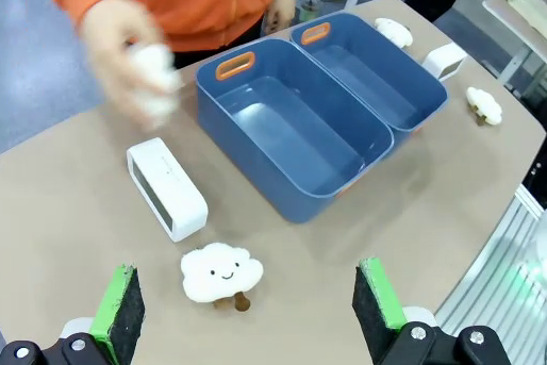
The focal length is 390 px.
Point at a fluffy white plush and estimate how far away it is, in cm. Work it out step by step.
Pixel: (219, 270)
Opposite edges: (183, 280), (256, 260)
Apparent span = sqrt((256 - 183)^2 + (280 - 260)^2) = 76 px
Real span: about 9.5 cm
Distance from the camera = focal length * real span / apparent span = 390 * 9.5 / 76 = 48.8 cm
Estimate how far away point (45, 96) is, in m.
1.716
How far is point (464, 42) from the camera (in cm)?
269.5
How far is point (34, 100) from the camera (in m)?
1.694
